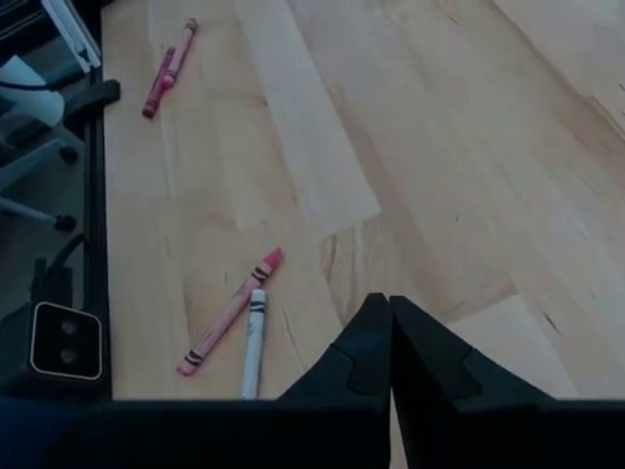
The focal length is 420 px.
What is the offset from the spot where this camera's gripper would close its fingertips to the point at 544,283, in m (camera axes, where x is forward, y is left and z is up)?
(0.096, -0.097, -0.005)

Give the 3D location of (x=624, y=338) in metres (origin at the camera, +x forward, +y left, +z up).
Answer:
(0.180, -0.142, -0.047)

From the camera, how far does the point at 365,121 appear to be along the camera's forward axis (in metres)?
0.294

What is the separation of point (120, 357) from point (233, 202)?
0.403ft

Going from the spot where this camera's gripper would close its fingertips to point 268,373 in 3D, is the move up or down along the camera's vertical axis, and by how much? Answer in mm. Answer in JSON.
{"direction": "down", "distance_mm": 57}

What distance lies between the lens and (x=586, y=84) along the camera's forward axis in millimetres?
244

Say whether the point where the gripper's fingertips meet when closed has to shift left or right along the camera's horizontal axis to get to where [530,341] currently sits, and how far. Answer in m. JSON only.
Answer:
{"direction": "right", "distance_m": 0.084}

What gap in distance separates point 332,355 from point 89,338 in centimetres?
24.5

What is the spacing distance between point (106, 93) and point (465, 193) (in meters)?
0.348

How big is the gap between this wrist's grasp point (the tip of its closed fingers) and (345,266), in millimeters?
141

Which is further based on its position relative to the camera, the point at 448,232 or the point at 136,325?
the point at 136,325

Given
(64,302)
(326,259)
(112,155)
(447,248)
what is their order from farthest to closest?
(112,155)
(64,302)
(326,259)
(447,248)

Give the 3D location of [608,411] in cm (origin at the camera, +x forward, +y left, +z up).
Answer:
(3.3, -2.5, -1.5)

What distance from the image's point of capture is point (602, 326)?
0.609ft

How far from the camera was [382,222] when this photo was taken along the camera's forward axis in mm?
254

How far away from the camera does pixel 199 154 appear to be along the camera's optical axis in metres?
0.339

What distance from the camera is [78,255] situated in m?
0.321

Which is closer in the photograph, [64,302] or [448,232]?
[448,232]

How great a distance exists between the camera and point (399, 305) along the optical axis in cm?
9.7

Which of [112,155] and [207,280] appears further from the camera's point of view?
[112,155]

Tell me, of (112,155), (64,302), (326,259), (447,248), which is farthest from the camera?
(112,155)

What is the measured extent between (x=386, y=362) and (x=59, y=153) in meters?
2.197

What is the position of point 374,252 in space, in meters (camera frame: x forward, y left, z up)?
(0.247, -0.037, -0.010)

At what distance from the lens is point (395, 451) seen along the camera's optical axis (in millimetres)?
196

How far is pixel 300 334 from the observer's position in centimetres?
24.1

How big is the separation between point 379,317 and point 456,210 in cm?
16.9

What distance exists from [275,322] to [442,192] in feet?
0.408
